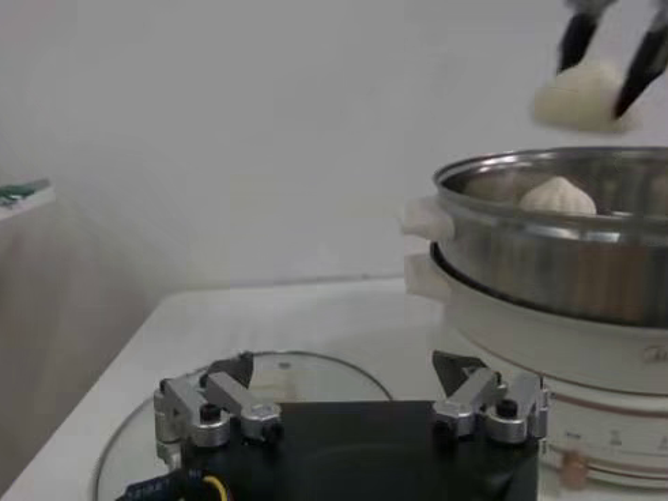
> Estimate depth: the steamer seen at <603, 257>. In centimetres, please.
29.2 centimetres
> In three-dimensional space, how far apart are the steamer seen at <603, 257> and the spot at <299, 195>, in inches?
19.7 inches
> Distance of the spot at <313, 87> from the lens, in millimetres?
672 millimetres
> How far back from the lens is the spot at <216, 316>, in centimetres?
68.8 centimetres
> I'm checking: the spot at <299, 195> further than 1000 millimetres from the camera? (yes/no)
No
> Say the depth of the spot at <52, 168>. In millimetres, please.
712 millimetres
